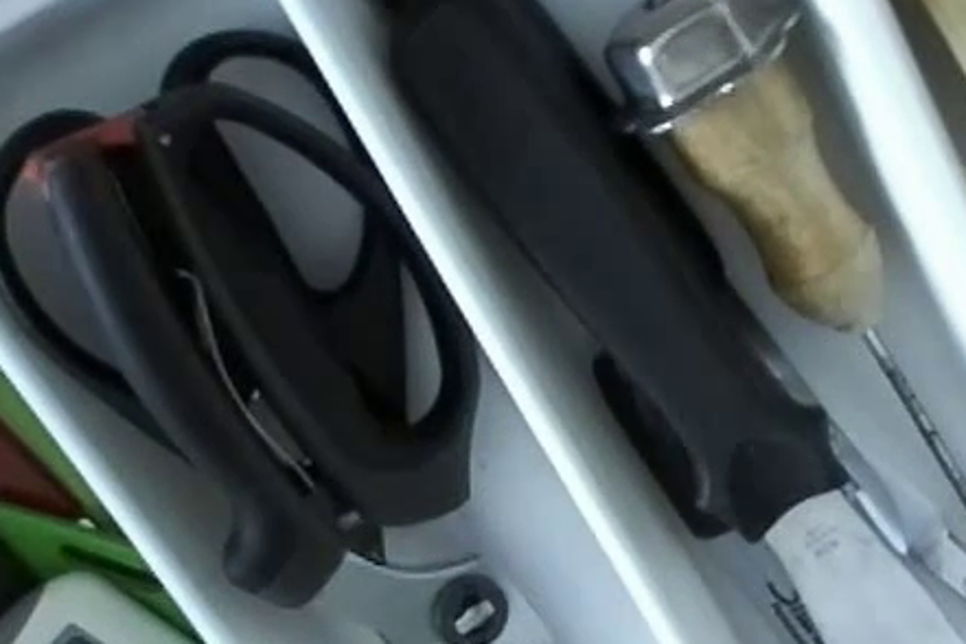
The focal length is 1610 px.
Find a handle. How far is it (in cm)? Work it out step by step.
Position in the image: (743, 143)
Endpoints: (725, 96), (874, 320)
Size in pixels = √((874 - 725)² + (320 - 96)²) = 269 px
Actual size ≈ 5.9 cm
Distance from the camera = focal length × actual size / size in pixels = 1610 × 5.9 / 269 = 35.3 cm
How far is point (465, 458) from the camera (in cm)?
34.7
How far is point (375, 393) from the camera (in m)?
0.34
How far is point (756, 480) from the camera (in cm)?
34.3
